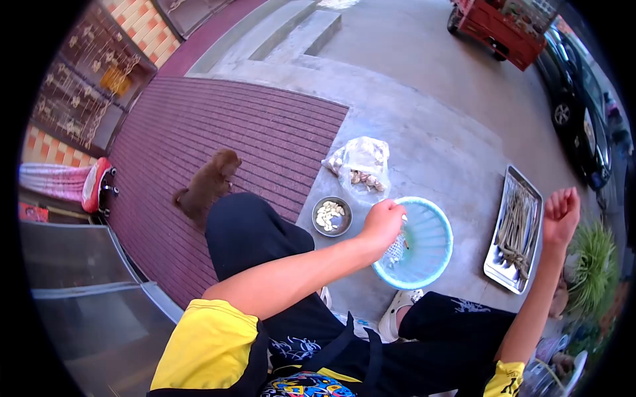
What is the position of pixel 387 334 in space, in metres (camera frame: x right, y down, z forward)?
(0.179, 0.414, 0.526)

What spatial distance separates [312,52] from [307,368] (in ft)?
6.590

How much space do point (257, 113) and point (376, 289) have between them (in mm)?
934

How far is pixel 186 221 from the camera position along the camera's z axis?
743 mm

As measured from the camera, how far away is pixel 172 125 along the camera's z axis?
0.906 meters

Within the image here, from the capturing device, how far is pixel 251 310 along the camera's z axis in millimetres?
208

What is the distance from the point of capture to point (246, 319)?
0.636ft

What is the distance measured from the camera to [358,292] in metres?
0.687

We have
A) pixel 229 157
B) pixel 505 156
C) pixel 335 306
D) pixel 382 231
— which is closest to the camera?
pixel 382 231

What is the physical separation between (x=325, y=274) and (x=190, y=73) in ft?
5.645

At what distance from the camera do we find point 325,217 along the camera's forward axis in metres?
0.743

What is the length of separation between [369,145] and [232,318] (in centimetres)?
70.7

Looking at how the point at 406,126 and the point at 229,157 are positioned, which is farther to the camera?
the point at 406,126

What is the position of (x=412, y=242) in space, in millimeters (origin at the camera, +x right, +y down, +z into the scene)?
(287, 138, 665)

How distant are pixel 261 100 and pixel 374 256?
3.092 ft

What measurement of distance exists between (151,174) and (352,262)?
1219 millimetres

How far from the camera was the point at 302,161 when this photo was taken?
2.645 feet

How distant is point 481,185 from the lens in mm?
757

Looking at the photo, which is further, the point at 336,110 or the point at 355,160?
the point at 336,110

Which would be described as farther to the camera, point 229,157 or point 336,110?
point 336,110

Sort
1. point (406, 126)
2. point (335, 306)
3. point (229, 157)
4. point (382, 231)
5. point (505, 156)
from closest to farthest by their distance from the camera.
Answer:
point (382, 231)
point (229, 157)
point (335, 306)
point (406, 126)
point (505, 156)

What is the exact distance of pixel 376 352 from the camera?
1.160ft

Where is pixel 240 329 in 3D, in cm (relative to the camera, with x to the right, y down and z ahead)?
(-9.6, 13.6, 17.2)
